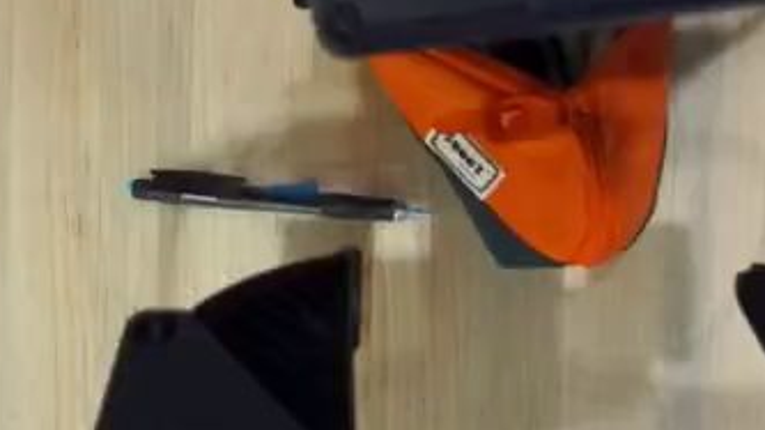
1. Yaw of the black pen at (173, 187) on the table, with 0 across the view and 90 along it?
5 deg.
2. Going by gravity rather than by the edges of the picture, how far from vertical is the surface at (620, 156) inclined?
47 deg.
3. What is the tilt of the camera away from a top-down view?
3 deg.
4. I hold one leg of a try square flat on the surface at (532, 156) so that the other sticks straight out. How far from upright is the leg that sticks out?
52 deg.
